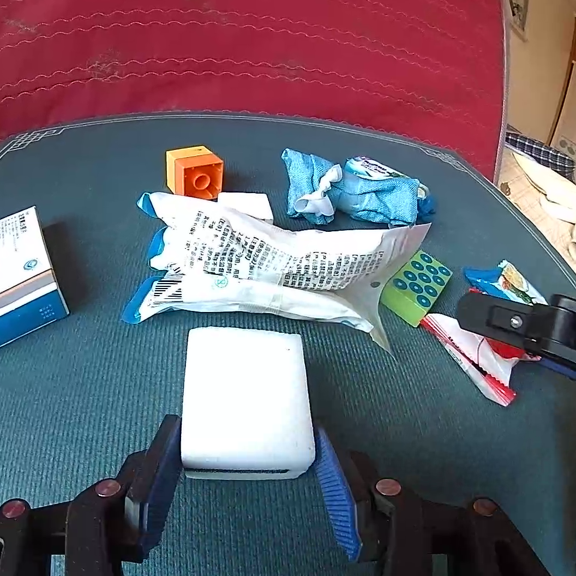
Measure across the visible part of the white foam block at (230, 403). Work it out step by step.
Real size ≈ 4.2 cm
Opposite edges: (182, 402), (310, 406)
Size in pixels = sqrt((310 - 182)^2 + (406 - 402)^2) = 128 px
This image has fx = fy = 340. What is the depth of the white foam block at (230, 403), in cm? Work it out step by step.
Depth = focal length * real size / size in pixels = 340 * 4.2 / 128 = 11.2 cm
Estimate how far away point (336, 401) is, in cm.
14.7
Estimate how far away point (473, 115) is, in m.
0.545
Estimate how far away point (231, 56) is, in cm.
42.2
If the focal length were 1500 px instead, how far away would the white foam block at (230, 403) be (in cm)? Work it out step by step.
Depth = focal length * real size / size in pixels = 1500 * 4.2 / 128 = 49.2 cm
